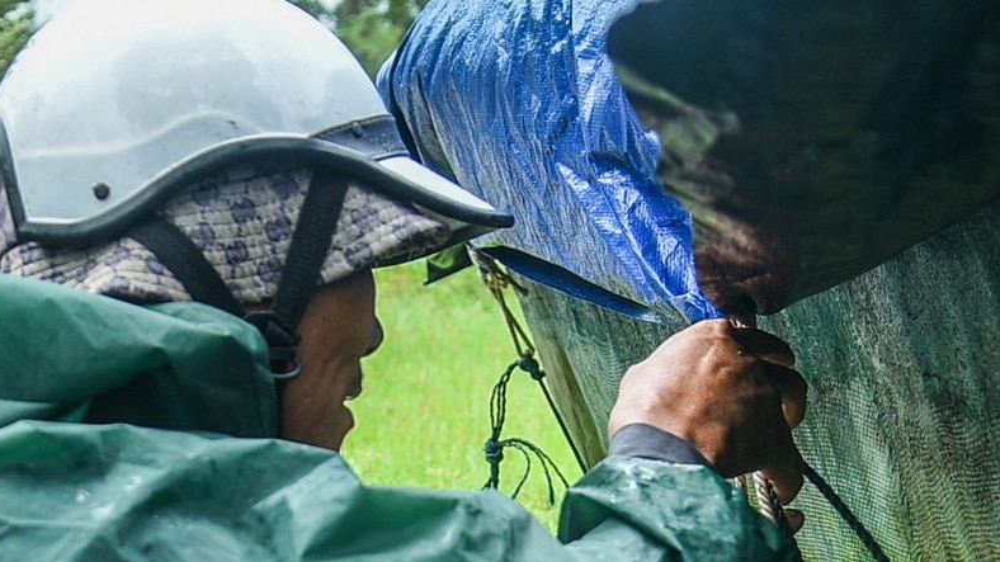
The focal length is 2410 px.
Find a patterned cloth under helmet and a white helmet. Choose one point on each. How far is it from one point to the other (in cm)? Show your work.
Patterned cloth under helmet: at (232, 241), depth ≈ 124.9 cm
White helmet: at (192, 127), depth ≈ 125.8 cm
Offset across the image ≈ 6.4 cm
Depth offset = 125.8 − 124.9 = 0.9 cm
Distance = √(offset across the image² + depth offset²) = √(6.4² + 0.9²) = 6.5 cm
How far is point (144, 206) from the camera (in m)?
1.236
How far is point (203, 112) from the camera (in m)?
1.261
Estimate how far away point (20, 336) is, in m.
1.047
